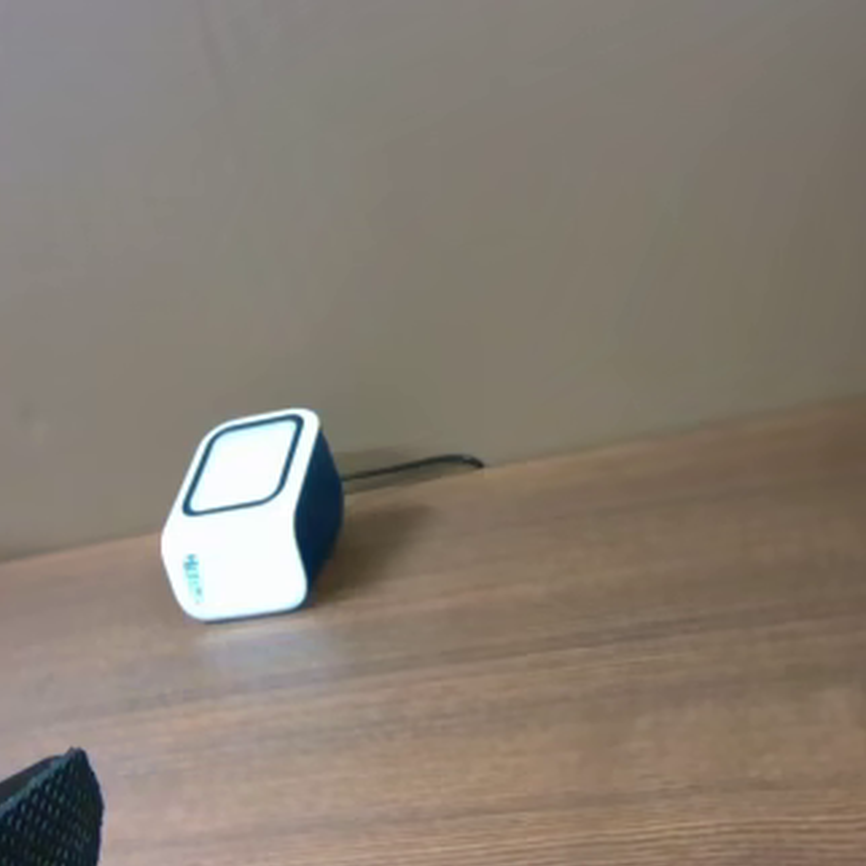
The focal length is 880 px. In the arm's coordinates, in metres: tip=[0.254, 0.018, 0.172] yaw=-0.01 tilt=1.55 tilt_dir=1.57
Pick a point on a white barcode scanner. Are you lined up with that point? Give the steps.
White barcode scanner: pixel (254, 520)
Going straight down, the gripper lands: below the picture
Error right in the picture ~ -0.195 m
Error up in the picture ~ 0.377 m
Picture right, in the arm's axes = (cos(yaw), sin(yaw)) = (cos(-0.01), sin(-0.01)) = (1.000, -0.010)
Picture up, in the arm's axes = (-sin(yaw), cos(yaw)) = (0.010, 1.000)
Move = error right * picture right + error up * picture up = -0.195 * (1.000, -0.010) + 0.377 * (0.010, 1.000) = (-0.191, 0.379) m
Goal = tip + move = (0.254, 0.018) + (-0.191, 0.379) = (0.063, 0.397) m
Distance to move = sqrt((-0.191)**2 + 0.379**2) = 0.424 m
Lined up (within 0.02 m)? 0.424 >= 0.02, so no
